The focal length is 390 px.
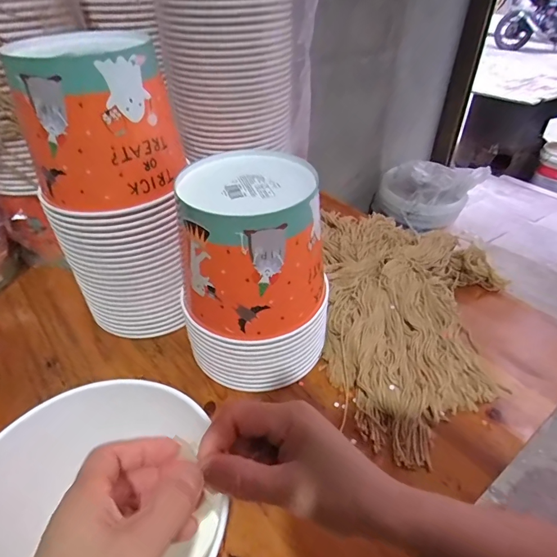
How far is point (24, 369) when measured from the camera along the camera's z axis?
1.509 feet

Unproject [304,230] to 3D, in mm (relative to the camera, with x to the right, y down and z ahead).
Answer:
(23, -42, 347)

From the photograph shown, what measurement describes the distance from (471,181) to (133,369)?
126.5 cm

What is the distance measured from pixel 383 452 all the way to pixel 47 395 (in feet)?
1.20

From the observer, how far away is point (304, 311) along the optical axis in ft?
1.29

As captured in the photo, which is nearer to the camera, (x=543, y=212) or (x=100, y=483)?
(x=100, y=483)

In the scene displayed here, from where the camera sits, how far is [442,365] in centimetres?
43.3

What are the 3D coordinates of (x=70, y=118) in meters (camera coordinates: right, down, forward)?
(-0.179, -0.137, 0.338)

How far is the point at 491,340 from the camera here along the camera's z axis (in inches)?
19.21

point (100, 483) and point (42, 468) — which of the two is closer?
point (100, 483)

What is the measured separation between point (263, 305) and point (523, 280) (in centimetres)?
171.2

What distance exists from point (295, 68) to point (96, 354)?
1.462 ft

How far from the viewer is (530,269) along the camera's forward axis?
5.504 ft

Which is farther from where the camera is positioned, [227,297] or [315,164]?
[315,164]

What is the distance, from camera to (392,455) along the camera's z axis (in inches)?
14.82

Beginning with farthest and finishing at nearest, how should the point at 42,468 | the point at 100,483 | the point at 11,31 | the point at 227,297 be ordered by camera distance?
the point at 11,31 > the point at 227,297 > the point at 42,468 > the point at 100,483

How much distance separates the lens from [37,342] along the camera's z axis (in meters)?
0.49

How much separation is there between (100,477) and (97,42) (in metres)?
0.40

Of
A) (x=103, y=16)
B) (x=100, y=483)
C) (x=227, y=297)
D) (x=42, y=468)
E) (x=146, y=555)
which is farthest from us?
(x=103, y=16)

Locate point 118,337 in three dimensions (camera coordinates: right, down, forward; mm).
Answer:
(-202, 75, 498)

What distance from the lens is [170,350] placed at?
481 mm

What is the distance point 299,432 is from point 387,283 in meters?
0.30

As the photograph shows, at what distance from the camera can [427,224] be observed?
1.39 metres
